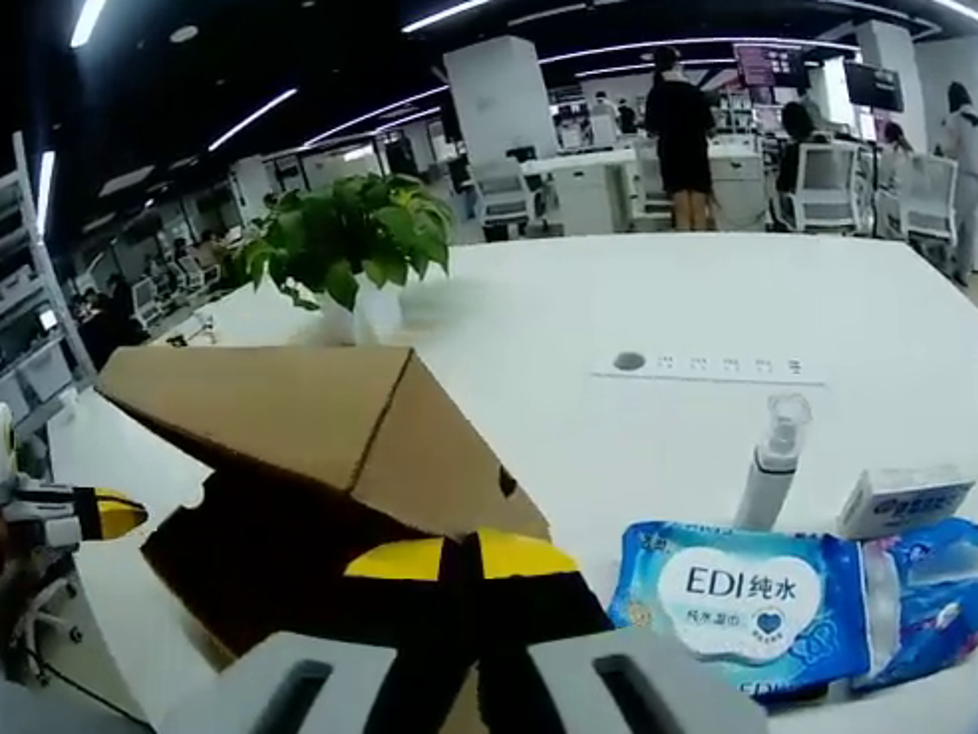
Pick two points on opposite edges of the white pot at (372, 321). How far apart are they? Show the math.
Real span ≈ 14.4 cm
Edges: (321, 309), (400, 309)
Apparent span = 400 − 321 = 79 px
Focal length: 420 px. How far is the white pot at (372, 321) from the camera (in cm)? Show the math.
Depth = focal length × real span / apparent span = 420 × 14.4 / 79 = 76.6 cm
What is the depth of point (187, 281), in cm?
517.1
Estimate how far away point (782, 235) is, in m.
0.721
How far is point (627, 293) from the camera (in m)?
0.653
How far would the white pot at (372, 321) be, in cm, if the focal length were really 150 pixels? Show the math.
Depth = focal length × real span / apparent span = 150 × 14.4 / 79 = 27.3 cm
